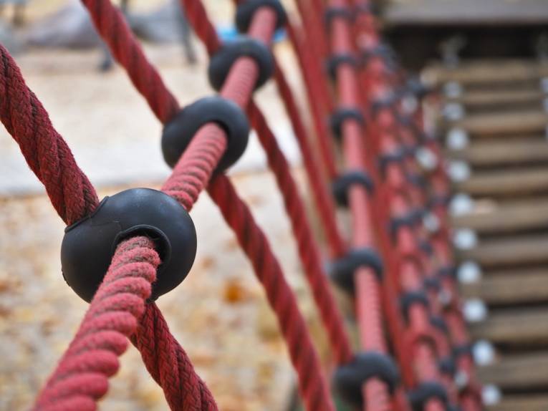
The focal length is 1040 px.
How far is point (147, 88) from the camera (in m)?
0.571
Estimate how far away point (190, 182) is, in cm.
50.9
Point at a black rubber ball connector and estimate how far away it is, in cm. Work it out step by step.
Location: (125, 224)
Edges: (61, 255), (193, 224)
Size in pixels = √((193 − 61)² + (255 − 224)²) = 136 px
True size ≈ 5.9 cm
Depth = focal length × true size / size in pixels = 1040 × 5.9 / 136 = 45.1 cm
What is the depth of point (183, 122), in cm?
56.4
